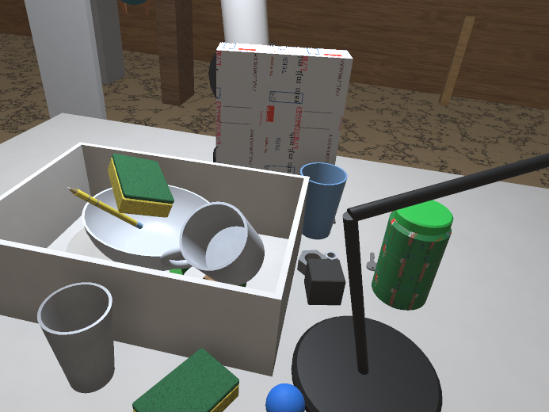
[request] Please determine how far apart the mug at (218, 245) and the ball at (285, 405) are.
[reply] 19.8 centimetres
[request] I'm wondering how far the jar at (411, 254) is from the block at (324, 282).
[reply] 11.4 centimetres
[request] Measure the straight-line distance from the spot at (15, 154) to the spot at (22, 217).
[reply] 39.8 centimetres
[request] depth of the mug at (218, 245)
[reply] 51.1 centimetres
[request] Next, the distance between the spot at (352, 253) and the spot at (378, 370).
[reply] 19.0 centimetres
